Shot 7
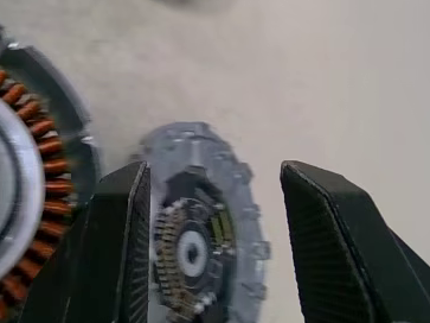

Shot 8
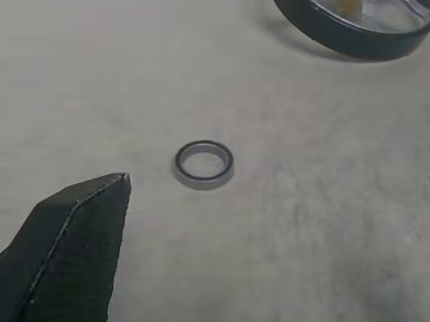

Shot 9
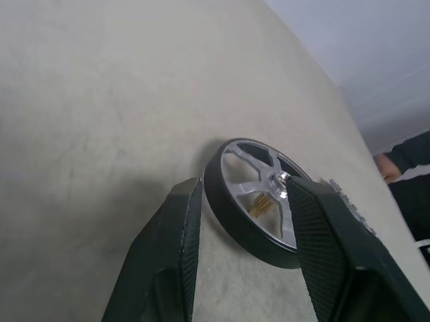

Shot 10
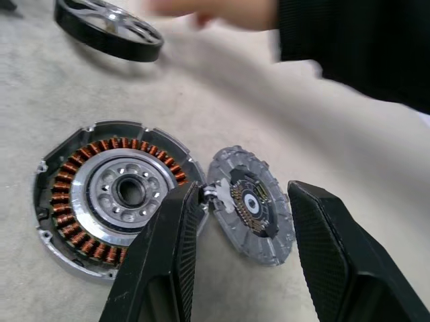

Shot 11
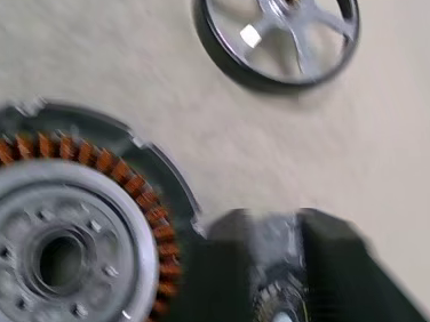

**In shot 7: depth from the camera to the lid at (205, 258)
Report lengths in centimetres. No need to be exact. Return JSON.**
{"answer_cm": 17}

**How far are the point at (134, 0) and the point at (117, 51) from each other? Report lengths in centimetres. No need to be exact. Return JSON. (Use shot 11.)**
{"answer_cm": 3}

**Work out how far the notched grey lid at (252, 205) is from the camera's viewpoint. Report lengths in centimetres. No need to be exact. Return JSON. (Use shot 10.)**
{"answer_cm": 19}

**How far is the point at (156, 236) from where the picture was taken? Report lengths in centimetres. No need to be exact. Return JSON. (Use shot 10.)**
{"answer_cm": 7}

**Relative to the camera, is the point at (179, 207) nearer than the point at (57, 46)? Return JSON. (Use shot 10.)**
{"answer": true}

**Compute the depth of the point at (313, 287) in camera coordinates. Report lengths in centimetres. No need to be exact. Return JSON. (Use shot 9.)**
{"answer_cm": 8}

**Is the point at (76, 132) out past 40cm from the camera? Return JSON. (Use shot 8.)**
{"answer": false}

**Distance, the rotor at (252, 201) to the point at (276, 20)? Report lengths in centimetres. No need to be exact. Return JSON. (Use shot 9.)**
{"answer_cm": 57}

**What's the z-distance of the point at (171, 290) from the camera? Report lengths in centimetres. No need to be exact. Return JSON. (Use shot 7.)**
{"answer_cm": 15}

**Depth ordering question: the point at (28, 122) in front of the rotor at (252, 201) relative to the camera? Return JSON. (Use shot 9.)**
{"answer": true}

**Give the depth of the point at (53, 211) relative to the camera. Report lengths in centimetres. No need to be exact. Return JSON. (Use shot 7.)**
{"answer_cm": 12}

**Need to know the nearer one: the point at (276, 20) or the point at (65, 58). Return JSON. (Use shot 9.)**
{"answer": "point at (65, 58)"}

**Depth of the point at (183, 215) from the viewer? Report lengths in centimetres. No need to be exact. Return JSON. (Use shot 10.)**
{"answer_cm": 7}

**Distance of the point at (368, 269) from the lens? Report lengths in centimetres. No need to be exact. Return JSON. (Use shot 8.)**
{"answer_cm": 12}

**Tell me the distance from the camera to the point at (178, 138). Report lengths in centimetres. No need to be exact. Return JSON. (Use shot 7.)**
{"answer_cm": 16}

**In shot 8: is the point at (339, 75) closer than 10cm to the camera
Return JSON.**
{"answer": false}

